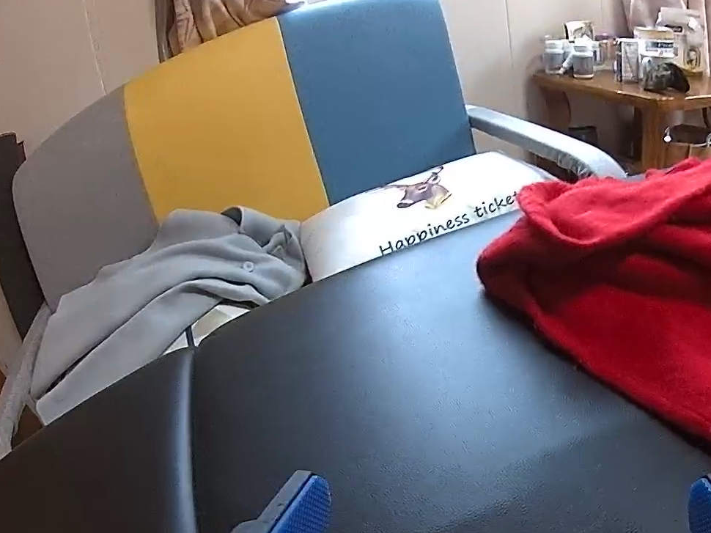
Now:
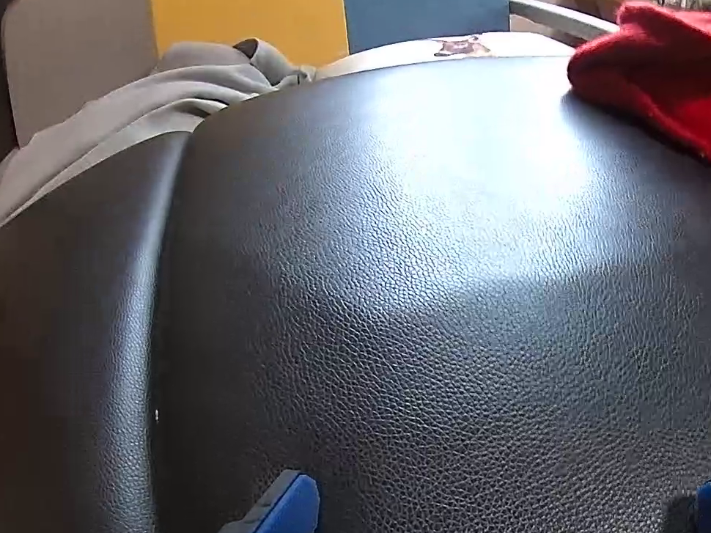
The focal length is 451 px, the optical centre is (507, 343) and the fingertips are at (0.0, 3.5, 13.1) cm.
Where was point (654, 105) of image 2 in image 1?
[541, 314]
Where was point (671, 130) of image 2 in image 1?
[554, 340]
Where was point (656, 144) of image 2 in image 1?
[546, 351]
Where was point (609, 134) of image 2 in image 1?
[512, 339]
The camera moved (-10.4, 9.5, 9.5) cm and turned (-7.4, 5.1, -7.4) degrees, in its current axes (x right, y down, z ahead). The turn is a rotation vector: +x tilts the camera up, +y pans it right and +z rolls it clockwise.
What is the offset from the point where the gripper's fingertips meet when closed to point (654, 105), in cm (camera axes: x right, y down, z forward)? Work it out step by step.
Same point in image 1: (541, 314)
Lens distortion: too large to triangulate
Estimated depth ≈ 27.1 cm
Right of the camera ≈ 10.3 cm
Down from the camera ≈ -16.5 cm
Offset = (right, down, depth) - fingertips = (10.3, -16.5, 27.1) - (0.0, 3.5, 13.1) = (10.3, -20.0, 14.0) cm
Between the fingers? no
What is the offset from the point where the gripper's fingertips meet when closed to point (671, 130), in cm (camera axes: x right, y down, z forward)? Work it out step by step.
Same point in image 1: (554, 340)
Lens distortion: too large to triangulate
Estimated depth ≈ 26.4 cm
Right of the camera ≈ 11.0 cm
Down from the camera ≈ -14.2 cm
Offset = (right, down, depth) - fingertips = (11.0, -14.2, 26.4) - (0.0, 3.5, 13.1) = (11.0, -17.7, 13.3) cm
Between the fingers? no
